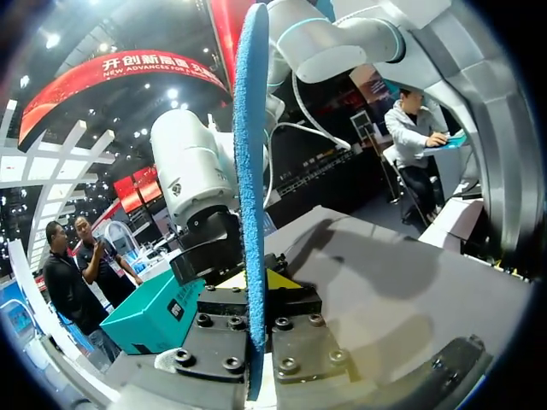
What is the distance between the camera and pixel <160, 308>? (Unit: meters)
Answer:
0.350 m
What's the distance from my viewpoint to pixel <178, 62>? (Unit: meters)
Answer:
2.766 m
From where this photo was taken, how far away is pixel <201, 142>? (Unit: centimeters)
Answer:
23.8 cm
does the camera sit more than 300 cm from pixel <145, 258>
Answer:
Yep
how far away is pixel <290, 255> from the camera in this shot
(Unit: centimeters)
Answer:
58.4 cm
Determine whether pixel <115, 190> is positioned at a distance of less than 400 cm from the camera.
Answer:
Nope
